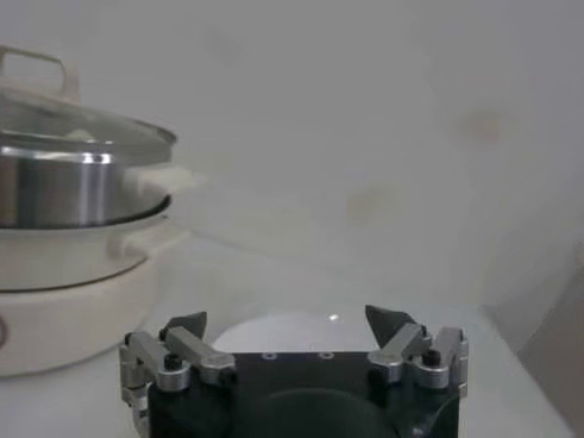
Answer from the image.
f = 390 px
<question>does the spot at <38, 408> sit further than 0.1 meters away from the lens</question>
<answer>Yes.</answer>
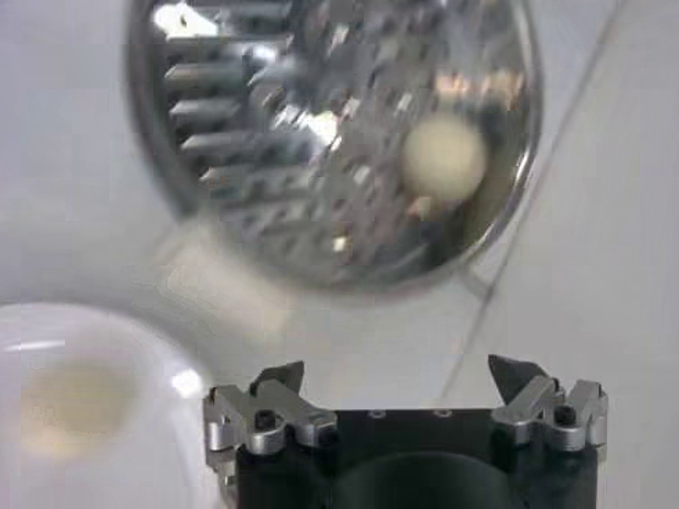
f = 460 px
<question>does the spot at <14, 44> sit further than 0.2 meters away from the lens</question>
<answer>Yes.</answer>
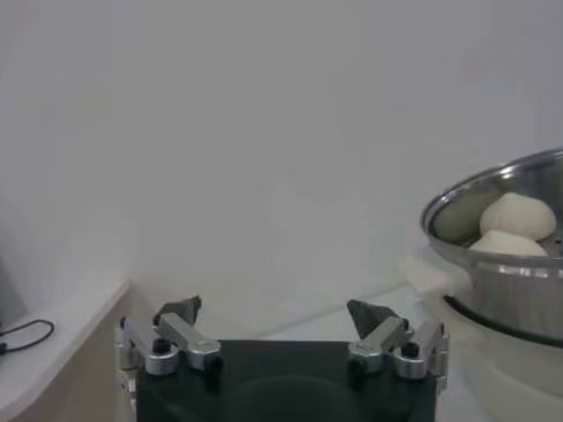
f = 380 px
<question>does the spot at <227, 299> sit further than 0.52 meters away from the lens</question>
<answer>Yes.</answer>
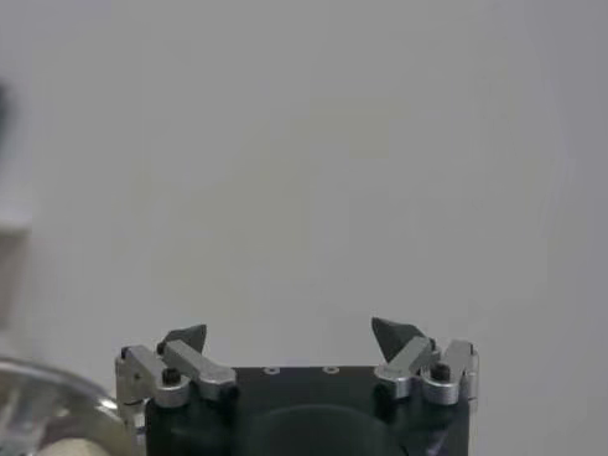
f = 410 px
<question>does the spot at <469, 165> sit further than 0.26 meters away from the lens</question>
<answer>Yes.</answer>
